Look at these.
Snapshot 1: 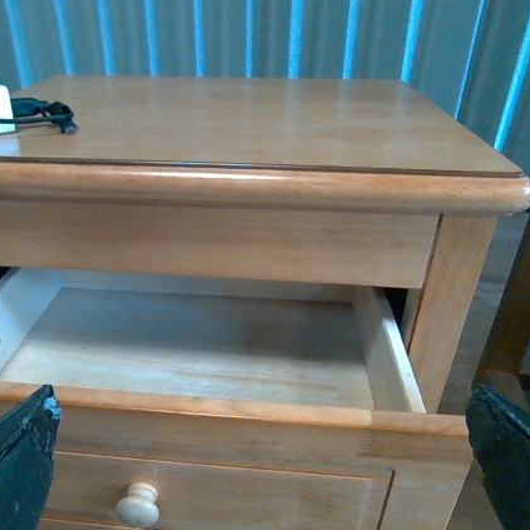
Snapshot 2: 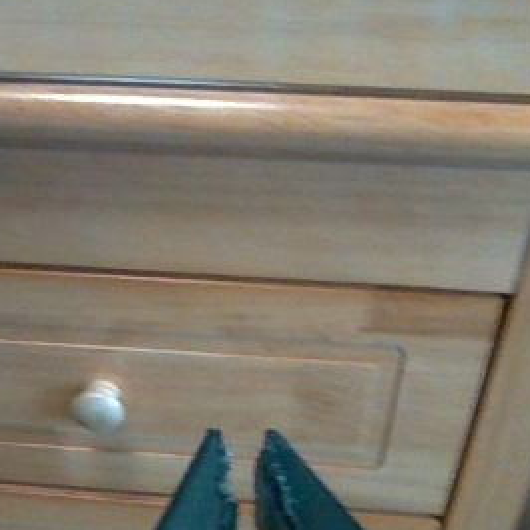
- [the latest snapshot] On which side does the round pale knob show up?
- Left
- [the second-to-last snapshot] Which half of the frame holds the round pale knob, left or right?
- Left
